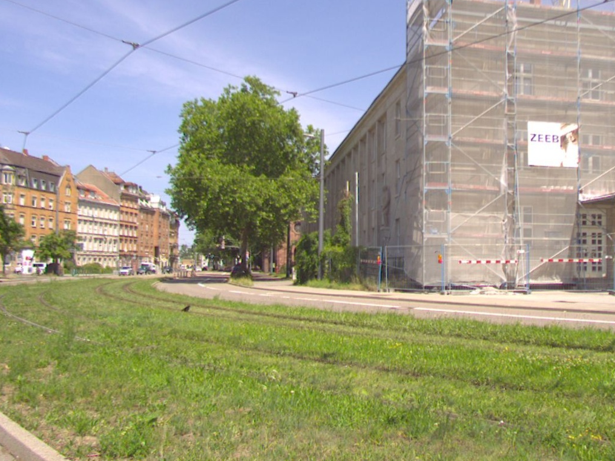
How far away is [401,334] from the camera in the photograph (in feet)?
39.5

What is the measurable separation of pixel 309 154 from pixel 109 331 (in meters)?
42.4

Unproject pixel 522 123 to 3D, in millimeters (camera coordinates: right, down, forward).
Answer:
(10009, -4886, 27324)

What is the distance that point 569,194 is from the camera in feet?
84.7

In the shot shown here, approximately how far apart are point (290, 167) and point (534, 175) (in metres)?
33.6

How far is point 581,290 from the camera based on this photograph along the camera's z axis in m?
25.4

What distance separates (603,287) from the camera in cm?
2596

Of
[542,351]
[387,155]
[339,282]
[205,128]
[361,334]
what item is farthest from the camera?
[205,128]

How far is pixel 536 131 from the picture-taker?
25698 mm

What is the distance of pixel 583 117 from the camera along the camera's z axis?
1092 inches

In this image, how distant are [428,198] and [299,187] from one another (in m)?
25.8

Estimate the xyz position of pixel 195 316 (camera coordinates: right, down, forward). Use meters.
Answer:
(-2.89, 2.20, 16.30)

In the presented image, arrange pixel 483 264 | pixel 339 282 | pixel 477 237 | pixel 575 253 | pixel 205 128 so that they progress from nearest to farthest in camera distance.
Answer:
pixel 483 264, pixel 477 237, pixel 575 253, pixel 339 282, pixel 205 128

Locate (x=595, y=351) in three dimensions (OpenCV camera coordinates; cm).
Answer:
(458, 187, 910)

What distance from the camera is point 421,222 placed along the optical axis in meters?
25.0

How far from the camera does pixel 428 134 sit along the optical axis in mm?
28438

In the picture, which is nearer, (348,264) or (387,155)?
(348,264)

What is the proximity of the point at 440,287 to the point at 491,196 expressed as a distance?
4.94 metres

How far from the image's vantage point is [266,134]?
168 ft

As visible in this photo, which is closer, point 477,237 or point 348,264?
point 477,237

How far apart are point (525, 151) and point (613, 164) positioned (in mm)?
4844

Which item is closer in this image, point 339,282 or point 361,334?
point 361,334

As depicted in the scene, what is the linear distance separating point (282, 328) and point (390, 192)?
85.5 ft
